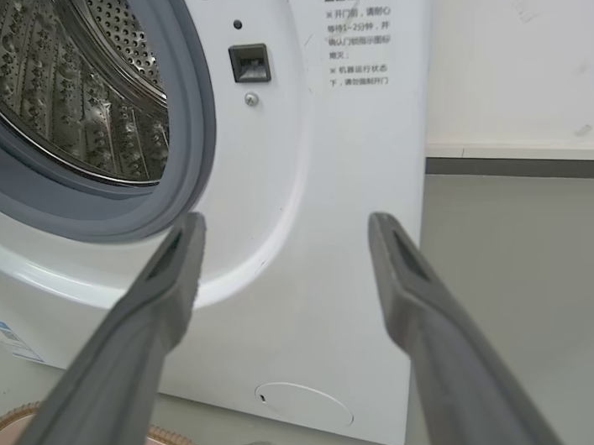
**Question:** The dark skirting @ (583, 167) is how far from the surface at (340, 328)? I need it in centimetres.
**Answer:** around 73.5 cm

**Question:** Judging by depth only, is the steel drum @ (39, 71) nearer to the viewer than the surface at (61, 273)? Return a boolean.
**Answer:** false

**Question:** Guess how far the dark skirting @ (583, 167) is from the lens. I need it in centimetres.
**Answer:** around 82.7 cm

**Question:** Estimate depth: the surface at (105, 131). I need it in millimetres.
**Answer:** around 638 mm

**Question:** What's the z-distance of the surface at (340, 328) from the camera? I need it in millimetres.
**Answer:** around 360 mm

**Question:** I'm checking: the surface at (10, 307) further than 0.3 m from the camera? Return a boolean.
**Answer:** true

